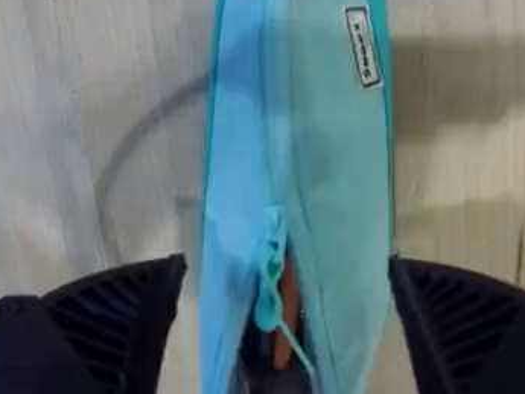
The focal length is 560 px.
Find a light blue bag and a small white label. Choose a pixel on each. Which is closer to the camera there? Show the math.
Light blue bag: pixel (297, 146), depth ≈ 19.5 cm
Small white label: pixel (355, 14), depth ≈ 22.3 cm
Depths: 19.5 < 22.3
Closer to the camera: light blue bag
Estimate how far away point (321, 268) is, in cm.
21.0
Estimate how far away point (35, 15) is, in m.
0.281
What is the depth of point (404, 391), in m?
0.325
